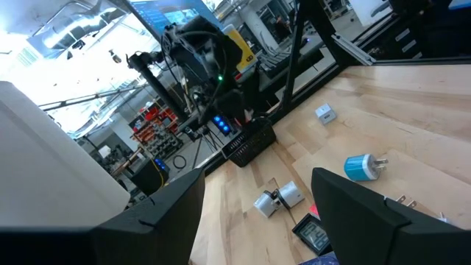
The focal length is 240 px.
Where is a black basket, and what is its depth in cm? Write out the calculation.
Location: (254, 139)
Edge pixels: (229, 159), (271, 124)
Apparent span = √((271 - 229)² + (159 - 124)²) = 55 px
Actual span ≈ 14.1 cm
Distance from the camera = focal length · actual span / apparent span = 240 · 14.1 / 55 = 61.5 cm
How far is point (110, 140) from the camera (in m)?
3.954
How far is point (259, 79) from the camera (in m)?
1.087
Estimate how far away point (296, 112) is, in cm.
70.4
